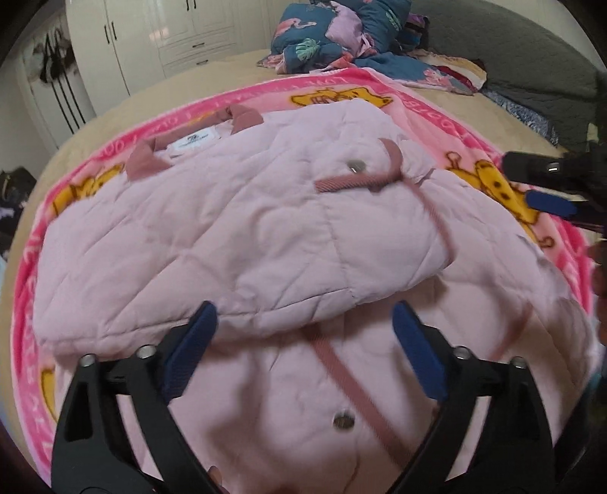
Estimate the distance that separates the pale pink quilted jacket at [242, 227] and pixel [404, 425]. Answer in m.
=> 0.173 m
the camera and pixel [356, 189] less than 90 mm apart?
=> no
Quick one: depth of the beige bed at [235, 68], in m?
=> 0.846 m
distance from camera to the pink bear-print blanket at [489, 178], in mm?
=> 275 mm
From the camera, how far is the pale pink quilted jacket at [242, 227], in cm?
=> 15.0 cm
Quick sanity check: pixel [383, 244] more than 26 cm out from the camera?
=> no
